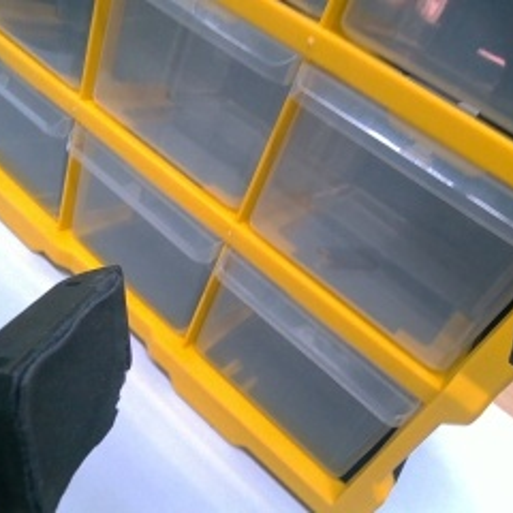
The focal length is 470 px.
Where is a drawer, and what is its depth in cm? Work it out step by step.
Location: (424, 240)
Edges: (278, 154), (509, 302)
Apparent size = √((509 - 278)² + (302 - 154)²) = 274 px
Actual size ≈ 11.1 cm
Depth = focal length × actual size / apparent size = 470 × 11.1 / 274 = 19.0 cm
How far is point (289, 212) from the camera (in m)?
0.212
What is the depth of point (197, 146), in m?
0.231
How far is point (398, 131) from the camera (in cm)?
17.0
